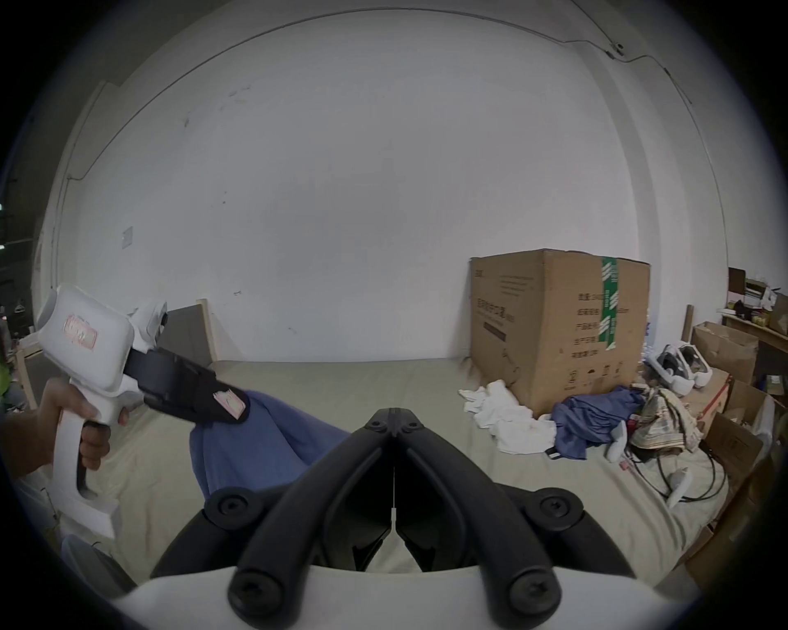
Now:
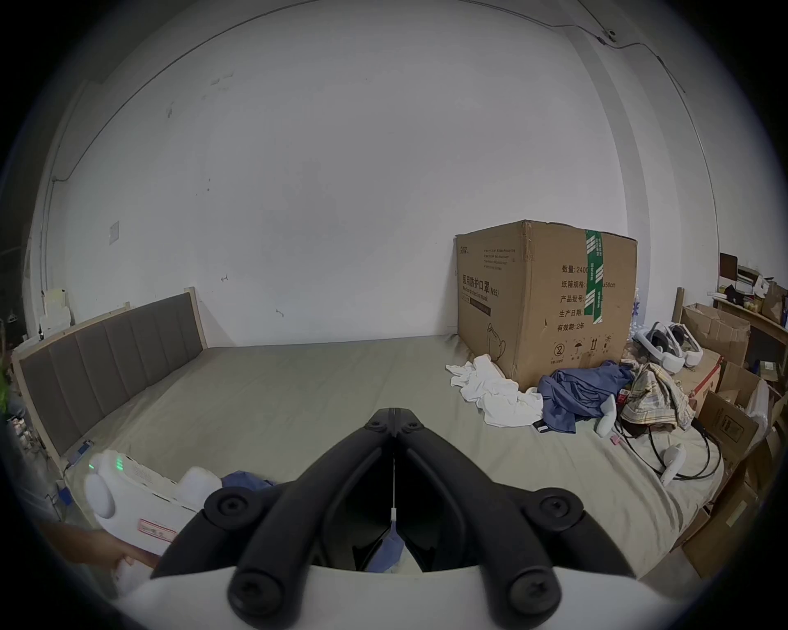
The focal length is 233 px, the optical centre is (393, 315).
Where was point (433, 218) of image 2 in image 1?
[448, 240]
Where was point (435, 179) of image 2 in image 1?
[451, 201]
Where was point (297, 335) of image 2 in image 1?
[309, 352]
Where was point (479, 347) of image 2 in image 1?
[493, 372]
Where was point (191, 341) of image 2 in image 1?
[201, 353]
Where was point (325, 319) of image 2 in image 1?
[338, 338]
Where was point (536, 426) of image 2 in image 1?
[548, 453]
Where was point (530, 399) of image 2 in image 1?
[542, 426]
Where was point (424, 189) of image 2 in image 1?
[441, 211]
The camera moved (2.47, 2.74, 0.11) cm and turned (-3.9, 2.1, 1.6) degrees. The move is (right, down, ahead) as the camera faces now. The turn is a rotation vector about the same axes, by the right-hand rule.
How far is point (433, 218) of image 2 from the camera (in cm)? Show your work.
In image 1: (448, 240)
Lens distortion: small
Without the rotation = (448, 240) rotated by (3.9, -2.1, -1.6) degrees = (438, 221)
Disparity in x = 438 - 433 = 5 px, too small to triangulate
Depth by eye ≈ 105.4 cm
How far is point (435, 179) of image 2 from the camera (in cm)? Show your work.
In image 1: (451, 201)
Lens distortion: too large to triangulate
Depth by eye ≈ 100.1 cm
